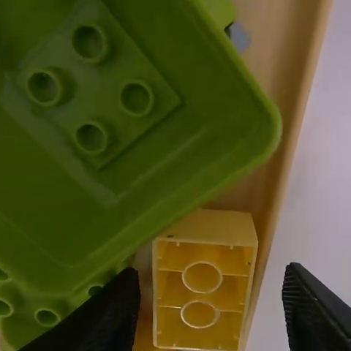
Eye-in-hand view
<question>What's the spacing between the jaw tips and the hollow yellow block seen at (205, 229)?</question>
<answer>1.8 cm</answer>
